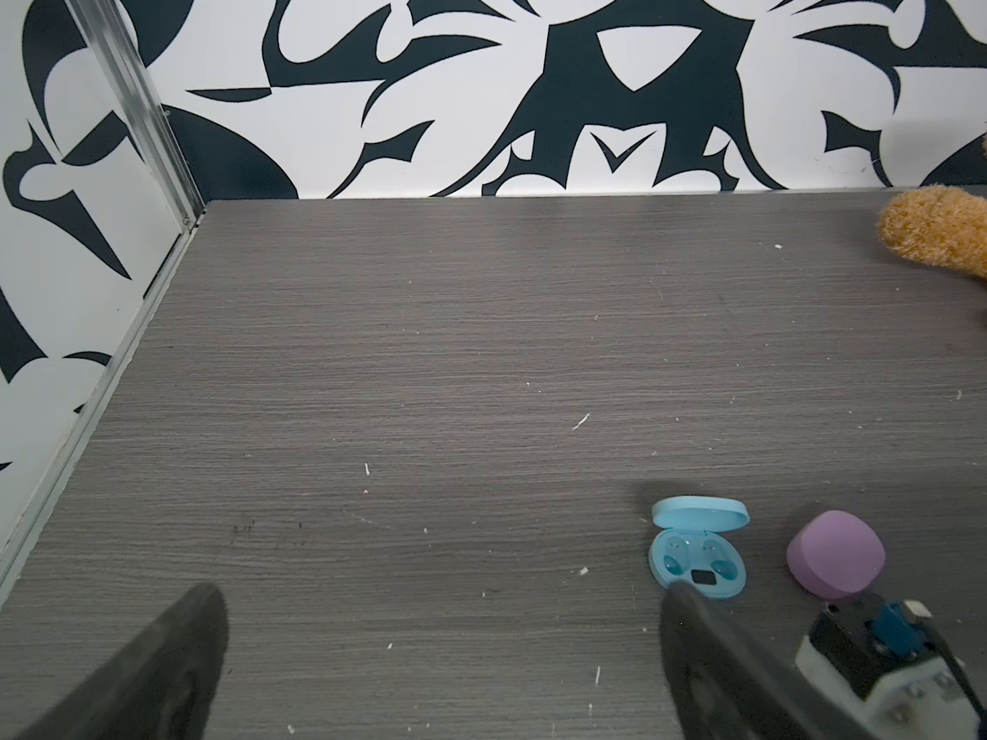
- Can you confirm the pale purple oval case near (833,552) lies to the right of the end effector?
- Yep
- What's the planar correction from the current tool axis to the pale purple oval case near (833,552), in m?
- Right by 0.265 m and down by 0.155 m
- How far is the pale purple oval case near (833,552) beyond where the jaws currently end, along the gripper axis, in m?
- Roughly 0.148 m
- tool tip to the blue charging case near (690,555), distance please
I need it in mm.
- Roughly 282 mm
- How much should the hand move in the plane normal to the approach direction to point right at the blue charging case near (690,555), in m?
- Right by 0.174 m and down by 0.161 m
